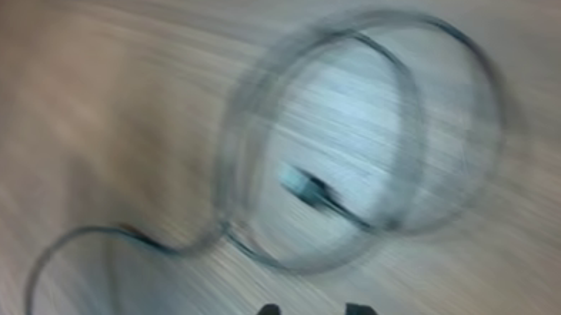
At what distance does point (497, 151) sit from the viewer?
7.95 inches

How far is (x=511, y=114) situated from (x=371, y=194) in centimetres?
7.7

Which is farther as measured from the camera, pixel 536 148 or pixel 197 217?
pixel 197 217

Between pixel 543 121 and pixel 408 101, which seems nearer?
pixel 543 121

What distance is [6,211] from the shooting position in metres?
0.447

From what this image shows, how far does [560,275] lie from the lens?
0.175m

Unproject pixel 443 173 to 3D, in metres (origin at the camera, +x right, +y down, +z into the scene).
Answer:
(0.078, 0.007, 0.214)

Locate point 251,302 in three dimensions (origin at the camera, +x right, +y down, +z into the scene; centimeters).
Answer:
(-1.5, 8.1, 25.9)

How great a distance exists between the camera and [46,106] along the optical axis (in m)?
0.459

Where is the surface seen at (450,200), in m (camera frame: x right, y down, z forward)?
(0.079, 0.020, 0.209)

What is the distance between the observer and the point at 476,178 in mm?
204

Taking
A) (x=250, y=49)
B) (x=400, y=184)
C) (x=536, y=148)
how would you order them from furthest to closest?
(x=250, y=49) → (x=400, y=184) → (x=536, y=148)

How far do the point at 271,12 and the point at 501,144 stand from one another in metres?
0.178

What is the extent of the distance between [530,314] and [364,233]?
0.269 feet

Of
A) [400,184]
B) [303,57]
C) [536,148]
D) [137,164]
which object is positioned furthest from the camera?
[137,164]

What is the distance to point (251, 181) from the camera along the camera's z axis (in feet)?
0.927

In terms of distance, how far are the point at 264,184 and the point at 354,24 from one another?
0.353 ft

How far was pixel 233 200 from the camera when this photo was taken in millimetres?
287

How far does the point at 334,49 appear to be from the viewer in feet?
0.894

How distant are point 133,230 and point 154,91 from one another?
0.106 metres

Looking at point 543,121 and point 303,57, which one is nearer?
point 543,121

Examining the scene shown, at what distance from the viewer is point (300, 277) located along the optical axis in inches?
9.65

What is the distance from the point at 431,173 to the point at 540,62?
71 millimetres
